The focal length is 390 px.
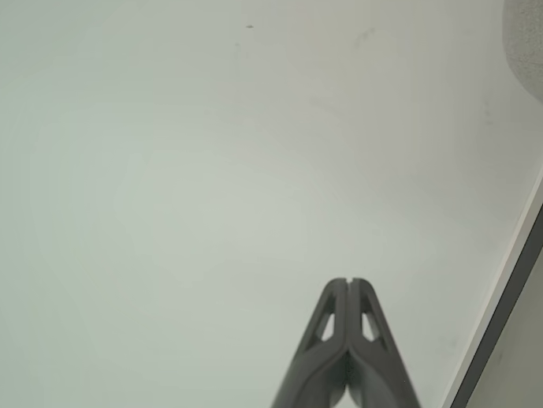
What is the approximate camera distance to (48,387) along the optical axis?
2.919 feet

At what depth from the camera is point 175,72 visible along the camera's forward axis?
0.640m

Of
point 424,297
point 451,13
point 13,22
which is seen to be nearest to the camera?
point 451,13

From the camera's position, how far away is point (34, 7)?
0.630 metres

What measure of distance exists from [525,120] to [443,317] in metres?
0.410

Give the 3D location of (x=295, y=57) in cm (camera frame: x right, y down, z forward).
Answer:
(3.8, -21.5, 61.0)

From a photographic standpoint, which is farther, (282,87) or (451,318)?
(451,318)

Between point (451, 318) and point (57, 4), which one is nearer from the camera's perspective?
point (57, 4)

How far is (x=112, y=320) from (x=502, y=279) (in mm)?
785

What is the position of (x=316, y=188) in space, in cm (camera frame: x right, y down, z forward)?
(7.6, -2.7, 67.5)

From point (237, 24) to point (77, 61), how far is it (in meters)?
0.240

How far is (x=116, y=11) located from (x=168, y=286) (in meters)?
0.449

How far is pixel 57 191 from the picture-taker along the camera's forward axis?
2.378ft

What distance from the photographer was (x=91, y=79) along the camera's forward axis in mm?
657

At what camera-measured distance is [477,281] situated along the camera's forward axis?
2.297 feet

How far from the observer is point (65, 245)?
0.760 meters

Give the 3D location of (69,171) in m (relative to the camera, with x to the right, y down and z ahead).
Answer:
(-0.323, -0.048, 0.711)

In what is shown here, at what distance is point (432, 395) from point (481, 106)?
25.75 inches

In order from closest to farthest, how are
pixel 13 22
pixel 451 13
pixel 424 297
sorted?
pixel 451 13 → pixel 13 22 → pixel 424 297

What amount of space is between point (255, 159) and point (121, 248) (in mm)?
300

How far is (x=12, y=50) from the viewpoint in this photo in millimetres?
653

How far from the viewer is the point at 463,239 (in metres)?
0.674

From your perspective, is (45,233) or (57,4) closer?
(57,4)
